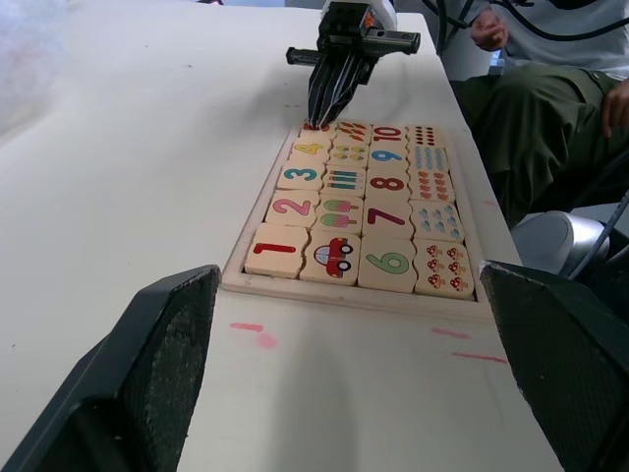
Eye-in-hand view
What's the depth of point column 145, row 364 in this frame?
[a] 0.10m [b] 0.06m [c] 0.17m [d] 0.04m
Answer: [b] 0.06m
Which object, point column 79, row 387 or point column 204, row 286, has more distance to the camera?
[a] point column 204, row 286 [b] point column 79, row 387
Answer: [a] point column 204, row 286
is point column 444, row 380 closer than 0.3m to the camera
[a] No [b] Yes
Answer: [b] Yes
In this picture, how far from the camera is point column 490, row 266?
[a] 0.06m [b] 0.10m
Answer: [b] 0.10m
